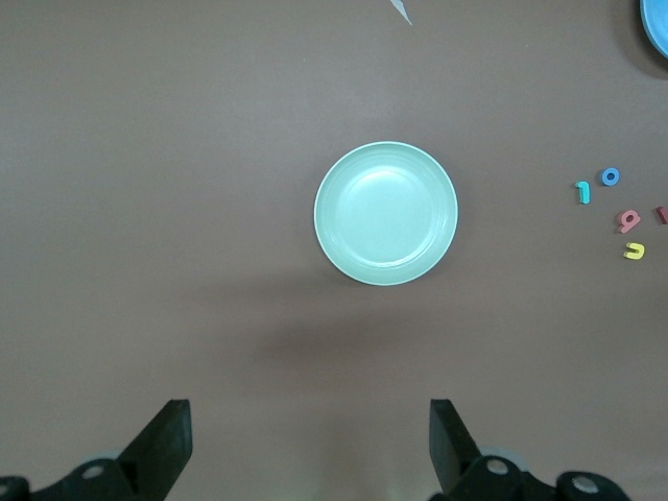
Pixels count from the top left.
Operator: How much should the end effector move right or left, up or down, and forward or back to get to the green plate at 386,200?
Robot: Right by 7.9 cm, up by 10.2 cm, forward by 41.7 cm
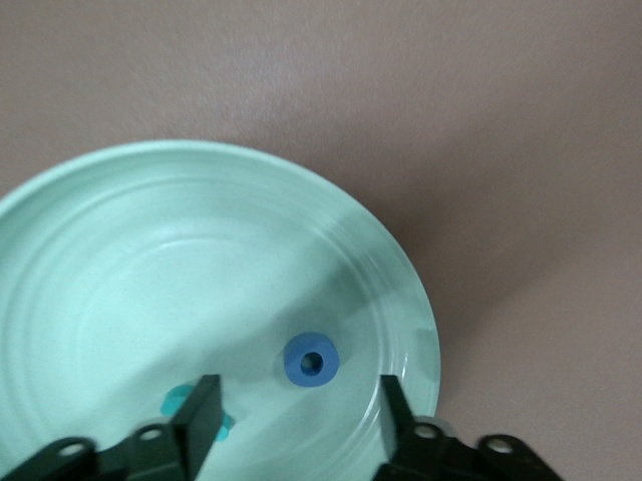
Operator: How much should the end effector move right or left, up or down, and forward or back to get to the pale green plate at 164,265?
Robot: Left by 5.6 cm, up by 5.4 cm, forward by 0.0 cm
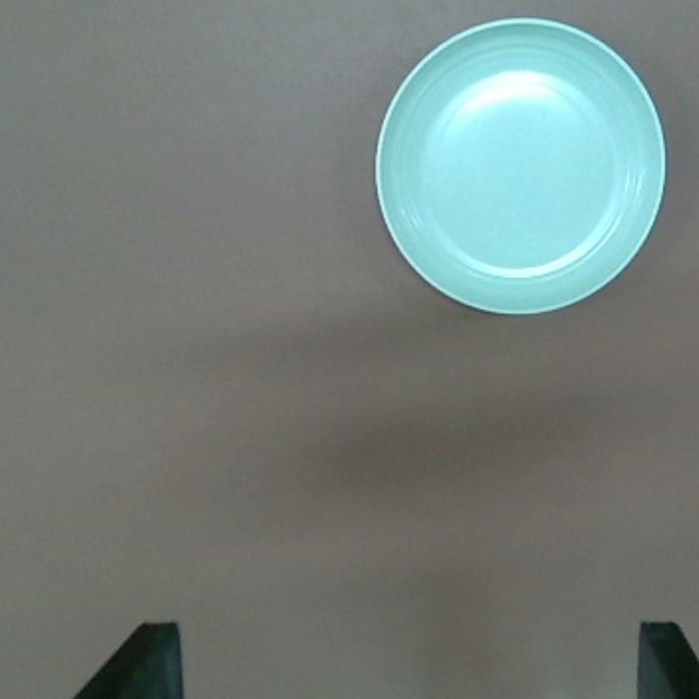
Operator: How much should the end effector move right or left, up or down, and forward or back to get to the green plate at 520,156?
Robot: Right by 5.1 cm, up by 16.1 cm, forward by 39.4 cm
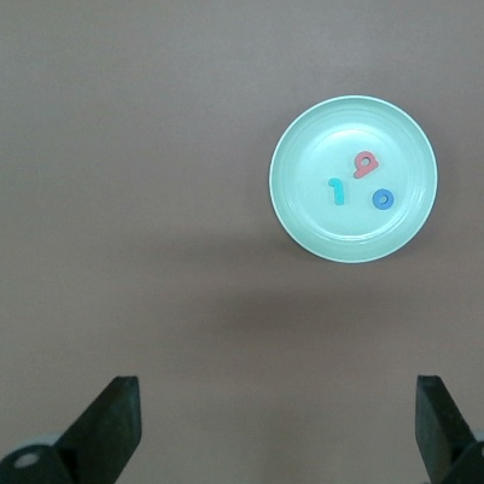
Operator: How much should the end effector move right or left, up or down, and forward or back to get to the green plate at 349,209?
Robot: Right by 5.9 cm, up by 2.6 cm, forward by 41.3 cm
